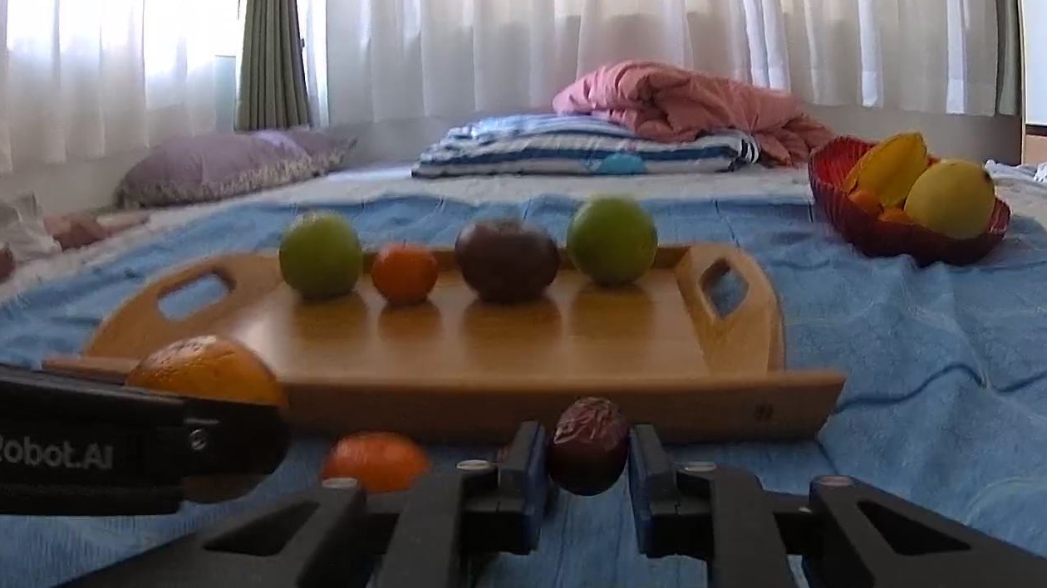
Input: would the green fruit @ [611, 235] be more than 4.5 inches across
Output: Nope
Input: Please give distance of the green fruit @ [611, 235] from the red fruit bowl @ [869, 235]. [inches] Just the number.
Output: 10.4
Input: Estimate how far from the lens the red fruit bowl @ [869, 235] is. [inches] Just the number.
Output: 20.2
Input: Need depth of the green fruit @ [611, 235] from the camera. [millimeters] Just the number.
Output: 397
